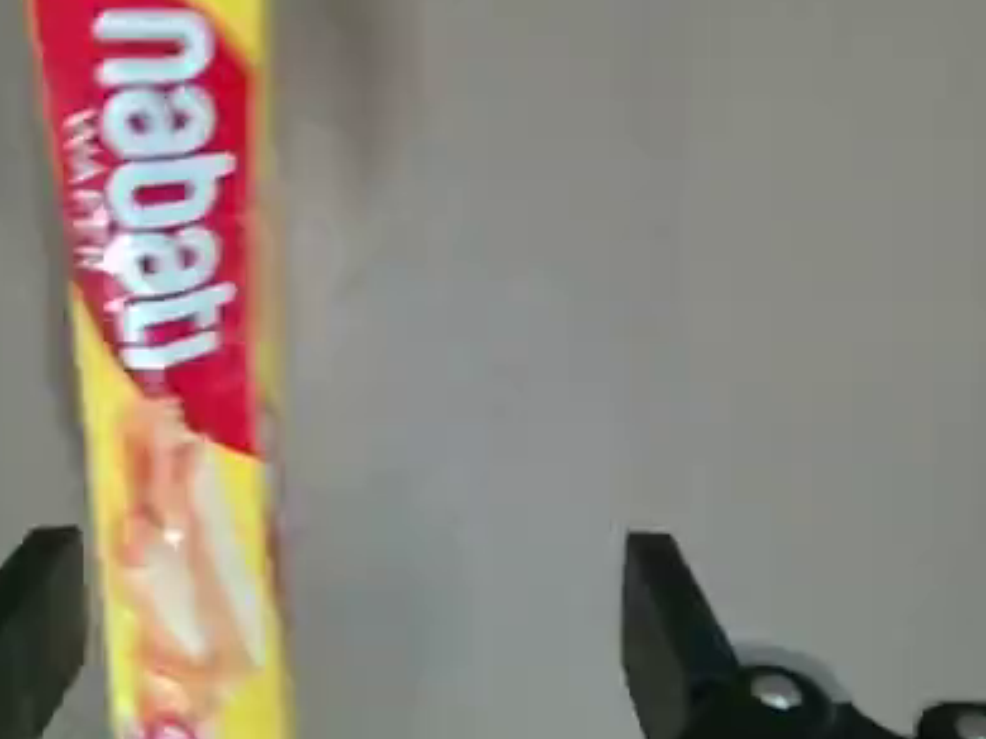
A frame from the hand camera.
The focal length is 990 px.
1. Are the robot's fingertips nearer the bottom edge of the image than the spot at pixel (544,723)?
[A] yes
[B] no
B
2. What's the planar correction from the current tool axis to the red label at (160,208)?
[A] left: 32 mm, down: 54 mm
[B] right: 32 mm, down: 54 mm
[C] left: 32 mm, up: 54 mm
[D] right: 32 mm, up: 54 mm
C
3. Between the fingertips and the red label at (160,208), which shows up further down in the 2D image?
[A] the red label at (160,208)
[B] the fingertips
B
